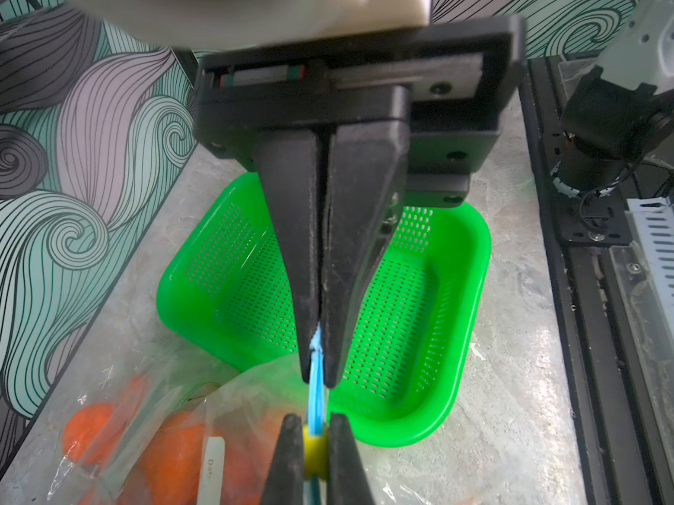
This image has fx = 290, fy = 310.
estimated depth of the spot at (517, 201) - 44.9 cm
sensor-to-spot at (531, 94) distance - 55.7 cm
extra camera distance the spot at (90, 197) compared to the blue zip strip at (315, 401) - 42.4 cm
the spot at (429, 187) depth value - 13.0 cm
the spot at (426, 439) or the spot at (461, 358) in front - the spot at (461, 358)
